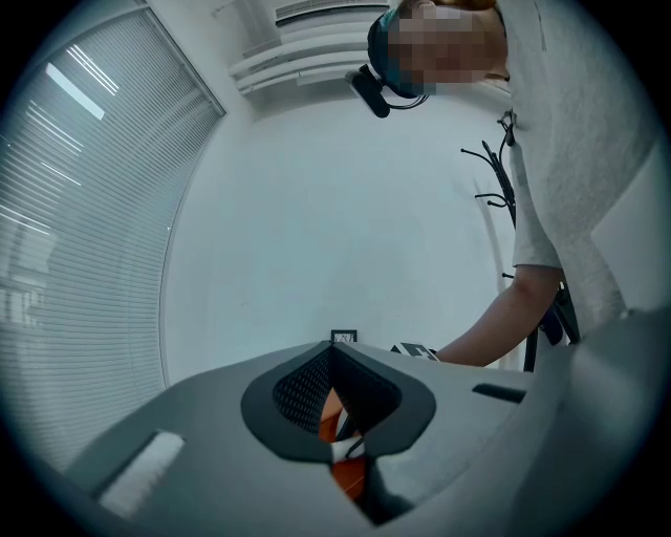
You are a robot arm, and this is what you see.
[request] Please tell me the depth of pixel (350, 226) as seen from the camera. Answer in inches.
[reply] 30.1 inches.
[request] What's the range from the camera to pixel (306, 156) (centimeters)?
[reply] 91.0 centimeters.
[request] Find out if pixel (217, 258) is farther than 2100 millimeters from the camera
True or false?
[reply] False.
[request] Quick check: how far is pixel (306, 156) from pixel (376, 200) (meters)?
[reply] 0.575 meters.
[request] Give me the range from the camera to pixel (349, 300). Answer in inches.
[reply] 27.6 inches.
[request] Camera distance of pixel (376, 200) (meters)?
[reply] 0.767 meters.
